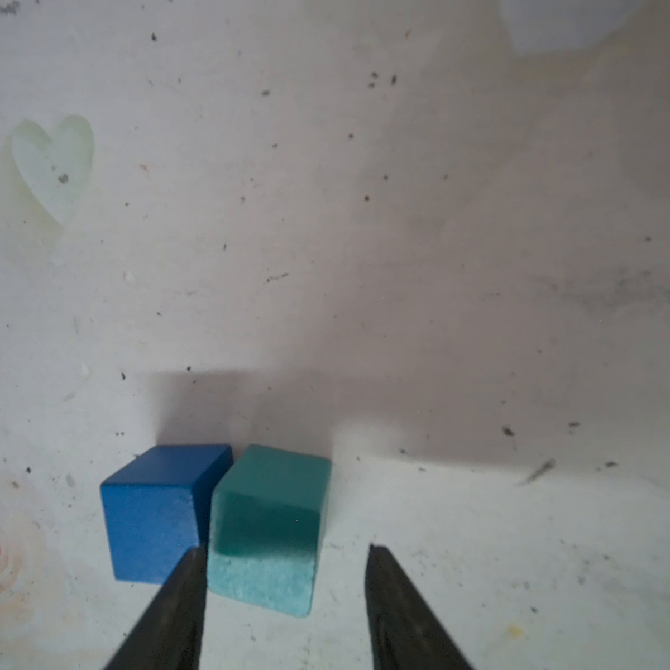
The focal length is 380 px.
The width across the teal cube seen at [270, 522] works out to 3 centimeters.
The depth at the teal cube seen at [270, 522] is 10 centimeters.
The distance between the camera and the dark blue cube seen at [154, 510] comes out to 11 centimeters.
